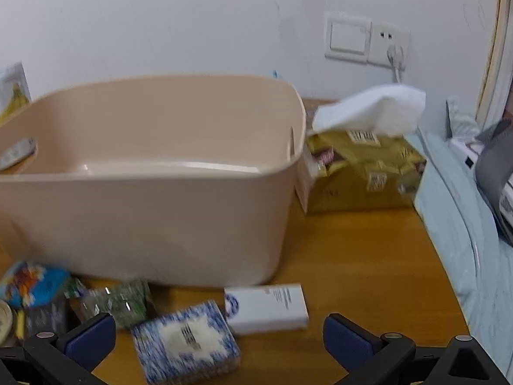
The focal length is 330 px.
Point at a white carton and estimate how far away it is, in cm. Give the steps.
Position in the image: (266, 308)
Edges: (224, 312), (306, 306)
Size in the image = √((306 - 224)² + (312 - 306)²) = 82 px
True size ≈ 6.0 cm
Depth = focal length · true size / size in the image = 330 · 6.0 / 82 = 24.1 cm
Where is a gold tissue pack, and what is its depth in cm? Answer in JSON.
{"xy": [362, 170], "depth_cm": 28.5}
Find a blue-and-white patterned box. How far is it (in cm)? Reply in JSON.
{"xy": [186, 346], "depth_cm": 20.4}
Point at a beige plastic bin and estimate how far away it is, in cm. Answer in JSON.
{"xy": [149, 231], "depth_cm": 20.5}
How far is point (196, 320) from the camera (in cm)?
21.8
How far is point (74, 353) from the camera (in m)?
0.091
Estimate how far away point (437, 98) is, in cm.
53.9
